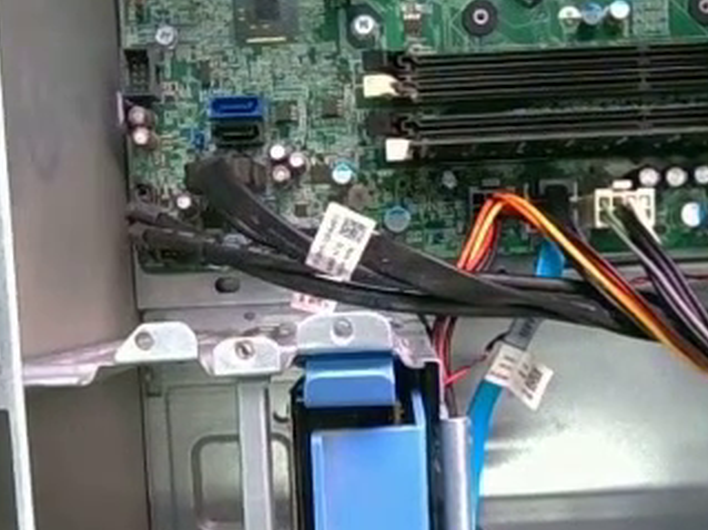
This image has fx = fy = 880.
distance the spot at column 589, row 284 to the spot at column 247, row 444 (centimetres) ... 12.9
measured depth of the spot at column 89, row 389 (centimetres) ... 25.9
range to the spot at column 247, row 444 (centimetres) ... 16.2
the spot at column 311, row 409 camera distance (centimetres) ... 15.9
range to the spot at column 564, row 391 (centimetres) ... 31.5
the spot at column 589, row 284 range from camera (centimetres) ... 25.2
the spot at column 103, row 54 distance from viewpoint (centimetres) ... 28.8
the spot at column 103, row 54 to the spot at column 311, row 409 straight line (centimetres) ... 17.5
